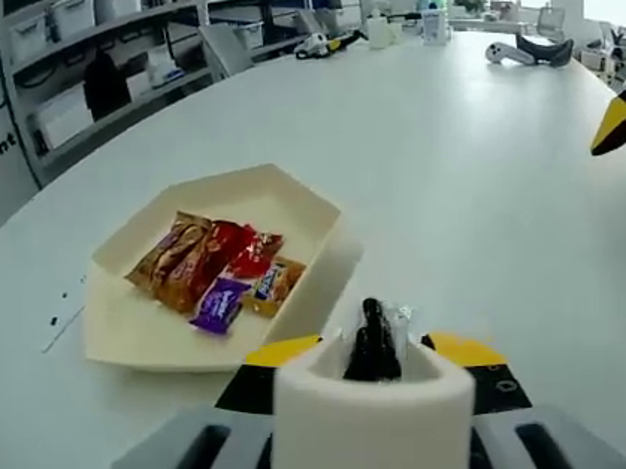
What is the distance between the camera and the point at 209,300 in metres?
0.191

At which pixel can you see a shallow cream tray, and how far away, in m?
[299, 199], 0.241 m

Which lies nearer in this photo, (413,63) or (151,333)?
(151,333)

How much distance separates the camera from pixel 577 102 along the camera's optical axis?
1.162ft

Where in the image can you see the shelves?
[142,5]

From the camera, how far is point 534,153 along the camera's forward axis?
0.266m

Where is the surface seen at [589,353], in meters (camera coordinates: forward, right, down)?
(0.111, 0.141, 0.071)

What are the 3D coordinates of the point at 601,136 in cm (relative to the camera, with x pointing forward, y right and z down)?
(13.0, 18.1, -5.8)

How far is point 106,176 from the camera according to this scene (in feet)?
1.575

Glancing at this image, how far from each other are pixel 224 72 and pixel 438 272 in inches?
58.07

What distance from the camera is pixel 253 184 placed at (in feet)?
0.922

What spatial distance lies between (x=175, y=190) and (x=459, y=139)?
0.309 meters

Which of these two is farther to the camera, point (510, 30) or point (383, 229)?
point (510, 30)

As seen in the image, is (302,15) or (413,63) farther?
(302,15)

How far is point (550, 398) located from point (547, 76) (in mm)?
689

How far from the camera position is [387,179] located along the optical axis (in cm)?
28.2

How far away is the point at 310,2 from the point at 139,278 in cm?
349.8

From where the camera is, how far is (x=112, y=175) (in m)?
0.475

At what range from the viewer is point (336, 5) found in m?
3.363
